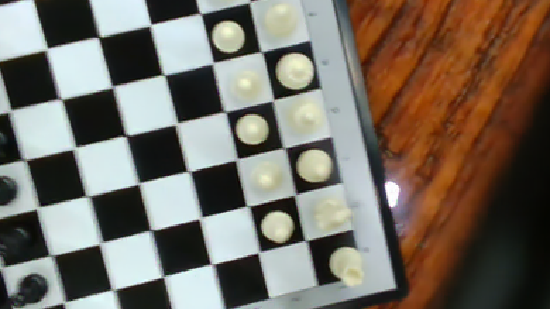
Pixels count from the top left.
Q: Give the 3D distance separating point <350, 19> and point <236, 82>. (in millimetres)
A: 60
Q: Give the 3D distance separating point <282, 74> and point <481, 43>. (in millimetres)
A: 101
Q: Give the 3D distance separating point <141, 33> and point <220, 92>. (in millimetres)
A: 43
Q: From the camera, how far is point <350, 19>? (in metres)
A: 0.292
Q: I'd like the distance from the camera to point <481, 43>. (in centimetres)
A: 30.7
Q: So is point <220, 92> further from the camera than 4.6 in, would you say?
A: Yes.
